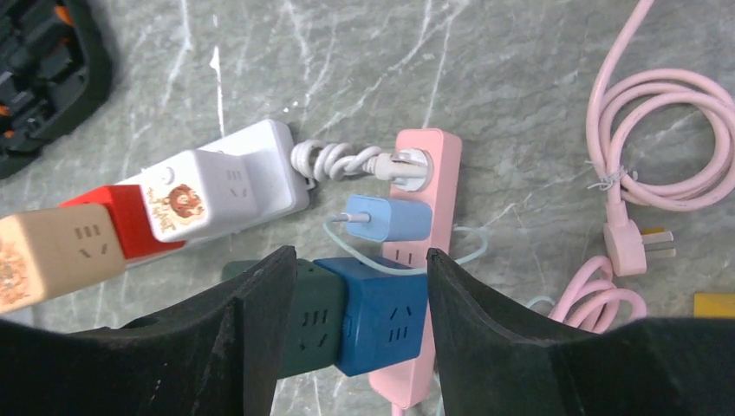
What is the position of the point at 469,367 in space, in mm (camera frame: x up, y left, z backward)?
(-34, -20, -80)

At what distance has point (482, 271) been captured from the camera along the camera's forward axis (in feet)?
0.964

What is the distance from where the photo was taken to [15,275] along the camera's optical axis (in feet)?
0.742

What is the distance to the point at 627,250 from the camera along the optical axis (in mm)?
234

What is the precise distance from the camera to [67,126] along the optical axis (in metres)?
0.394

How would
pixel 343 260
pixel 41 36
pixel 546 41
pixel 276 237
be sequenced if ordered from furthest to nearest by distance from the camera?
1. pixel 41 36
2. pixel 276 237
3. pixel 546 41
4. pixel 343 260

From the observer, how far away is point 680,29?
0.253 metres

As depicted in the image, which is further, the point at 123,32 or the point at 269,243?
the point at 123,32

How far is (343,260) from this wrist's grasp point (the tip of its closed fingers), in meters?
0.107

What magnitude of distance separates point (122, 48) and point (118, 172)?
0.425ft

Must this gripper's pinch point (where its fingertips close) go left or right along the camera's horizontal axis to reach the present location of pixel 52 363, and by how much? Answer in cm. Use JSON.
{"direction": "left", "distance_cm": 2.9}

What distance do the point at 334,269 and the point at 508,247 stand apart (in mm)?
139

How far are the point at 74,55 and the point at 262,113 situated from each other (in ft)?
0.717

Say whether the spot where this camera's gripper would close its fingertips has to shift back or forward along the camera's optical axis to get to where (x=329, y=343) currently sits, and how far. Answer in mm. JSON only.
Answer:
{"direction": "forward", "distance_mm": 67}

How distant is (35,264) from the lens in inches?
8.66

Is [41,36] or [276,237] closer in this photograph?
[276,237]

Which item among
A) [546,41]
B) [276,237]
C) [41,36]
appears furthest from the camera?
[41,36]

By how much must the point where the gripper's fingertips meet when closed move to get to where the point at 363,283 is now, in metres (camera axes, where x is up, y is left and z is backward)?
(-0.026, 0.001, -0.069)

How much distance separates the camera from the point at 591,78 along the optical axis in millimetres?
269

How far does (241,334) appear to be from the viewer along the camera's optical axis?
0.086 meters

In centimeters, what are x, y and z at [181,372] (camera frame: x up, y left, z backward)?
(-2.7, 3.1, -6.0)

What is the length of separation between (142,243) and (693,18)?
1.391 feet

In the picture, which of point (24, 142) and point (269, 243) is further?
point (24, 142)

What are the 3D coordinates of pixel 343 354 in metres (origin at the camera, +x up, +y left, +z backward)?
(-0.087, 0.018, -0.220)

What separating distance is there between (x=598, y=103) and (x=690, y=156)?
0.271 ft

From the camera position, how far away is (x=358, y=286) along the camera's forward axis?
218 millimetres

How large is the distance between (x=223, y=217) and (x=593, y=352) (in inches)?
10.41
